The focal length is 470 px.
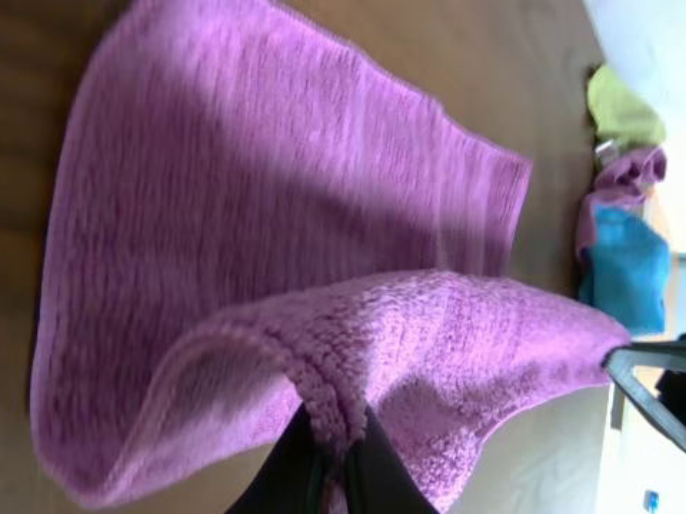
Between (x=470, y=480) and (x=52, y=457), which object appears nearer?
(x=52, y=457)

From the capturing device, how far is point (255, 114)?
6.24 inches

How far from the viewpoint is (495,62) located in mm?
330

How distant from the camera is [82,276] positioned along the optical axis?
0.12 m

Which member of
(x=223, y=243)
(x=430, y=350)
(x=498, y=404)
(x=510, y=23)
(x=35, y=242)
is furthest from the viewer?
(x=510, y=23)

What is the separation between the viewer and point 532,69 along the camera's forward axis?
0.40 meters

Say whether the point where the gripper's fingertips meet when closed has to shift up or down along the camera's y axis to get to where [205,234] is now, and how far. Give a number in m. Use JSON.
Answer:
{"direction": "up", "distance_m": 0.041}

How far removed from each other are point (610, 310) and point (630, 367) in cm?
31.3

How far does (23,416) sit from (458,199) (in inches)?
9.34

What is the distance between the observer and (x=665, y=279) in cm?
55.3

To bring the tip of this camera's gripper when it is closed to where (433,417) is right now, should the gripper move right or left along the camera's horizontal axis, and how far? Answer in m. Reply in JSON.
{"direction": "right", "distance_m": 0.041}

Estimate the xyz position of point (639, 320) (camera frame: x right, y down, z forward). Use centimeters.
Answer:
(34.8, 7.5, 55.0)

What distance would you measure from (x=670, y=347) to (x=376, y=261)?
198mm

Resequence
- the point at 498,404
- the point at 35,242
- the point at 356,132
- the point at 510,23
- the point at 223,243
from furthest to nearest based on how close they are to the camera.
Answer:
1. the point at 510,23
2. the point at 498,404
3. the point at 356,132
4. the point at 223,243
5. the point at 35,242

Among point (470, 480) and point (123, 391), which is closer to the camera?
point (123, 391)

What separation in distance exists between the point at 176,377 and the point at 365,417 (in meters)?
0.06

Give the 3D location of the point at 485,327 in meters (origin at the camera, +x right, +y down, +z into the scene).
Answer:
(0.061, 0.030, 0.201)

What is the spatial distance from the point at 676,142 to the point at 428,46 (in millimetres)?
903

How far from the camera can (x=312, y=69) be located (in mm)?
178

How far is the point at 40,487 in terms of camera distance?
0.380 feet

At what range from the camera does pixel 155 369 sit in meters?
0.13

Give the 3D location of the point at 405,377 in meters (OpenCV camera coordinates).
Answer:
(0.022, 0.043, 0.168)

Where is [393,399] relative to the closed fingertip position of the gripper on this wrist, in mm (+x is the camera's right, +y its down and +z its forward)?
(22, 17, 73)

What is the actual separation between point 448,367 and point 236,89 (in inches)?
5.24

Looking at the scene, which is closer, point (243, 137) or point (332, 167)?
point (243, 137)

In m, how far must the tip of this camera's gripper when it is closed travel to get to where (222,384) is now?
0.05

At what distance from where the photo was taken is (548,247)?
0.47m
